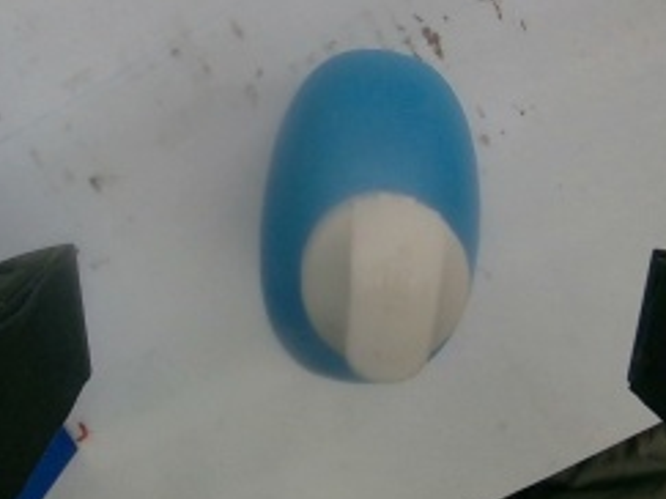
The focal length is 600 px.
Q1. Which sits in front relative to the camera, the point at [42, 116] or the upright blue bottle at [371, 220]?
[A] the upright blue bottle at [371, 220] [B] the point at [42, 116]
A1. [A]

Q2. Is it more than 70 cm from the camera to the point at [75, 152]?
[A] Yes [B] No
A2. [B]

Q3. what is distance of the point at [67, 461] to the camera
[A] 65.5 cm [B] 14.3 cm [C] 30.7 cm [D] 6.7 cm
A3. [C]

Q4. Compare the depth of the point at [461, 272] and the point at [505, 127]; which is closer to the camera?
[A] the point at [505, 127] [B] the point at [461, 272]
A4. [B]

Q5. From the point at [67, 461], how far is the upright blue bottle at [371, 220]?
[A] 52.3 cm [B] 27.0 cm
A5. [B]

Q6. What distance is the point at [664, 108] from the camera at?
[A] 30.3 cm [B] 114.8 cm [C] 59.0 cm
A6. [A]

